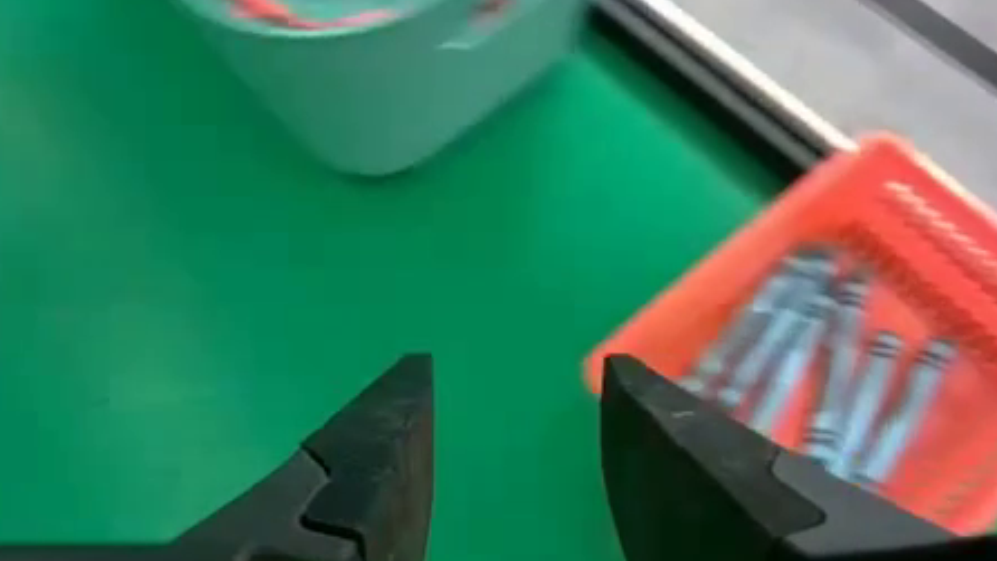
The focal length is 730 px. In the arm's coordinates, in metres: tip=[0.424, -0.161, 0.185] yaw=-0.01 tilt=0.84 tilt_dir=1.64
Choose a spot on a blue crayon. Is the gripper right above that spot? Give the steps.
Blue crayon: pixel (937, 356)
Where the gripper would land: (528, 546)
Error right in the picture ≈ 0.163 m
Error up in the picture ≈ 0.069 m
Picture right, in the arm's axes = (cos(yaw), sin(yaw)) = (cos(-0.01), sin(-0.01)) = (1.000, -0.010)
Picture up, in the arm's axes = (-sin(yaw), cos(yaw)) = (0.010, 1.000)
Move = error right * picture right + error up * picture up = 0.163 * (1.000, -0.010) + 0.069 * (0.010, 1.000) = (0.164, 0.067) m
Target = tip + move = (0.424, -0.161) + (0.164, 0.067) = (0.588, -0.094) m
Distance to move = sqrt(0.164^2 + 0.067^2) = 0.177 m
Lined up (within 0.02 m)? 0.177 >= 0.02, so no
